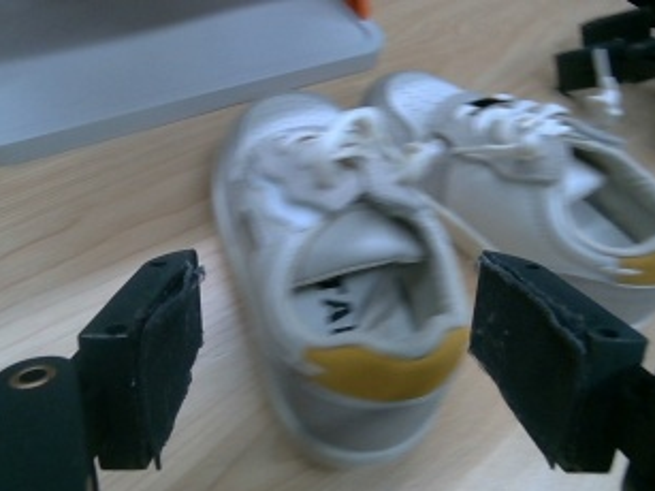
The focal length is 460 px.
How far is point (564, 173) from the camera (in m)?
0.17
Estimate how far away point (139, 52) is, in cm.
25.6
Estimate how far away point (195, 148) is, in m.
0.23
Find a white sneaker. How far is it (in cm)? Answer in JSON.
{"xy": [346, 272], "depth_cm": 15.5}
